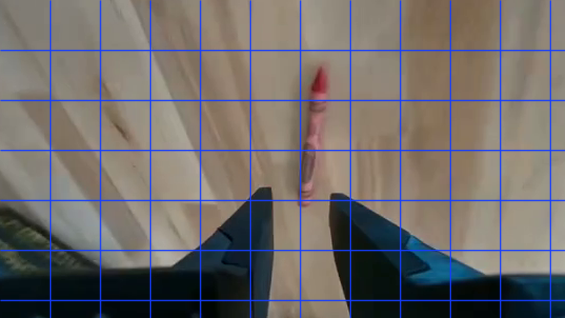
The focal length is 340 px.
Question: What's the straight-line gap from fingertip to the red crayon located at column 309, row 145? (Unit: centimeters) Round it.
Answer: 9 centimeters

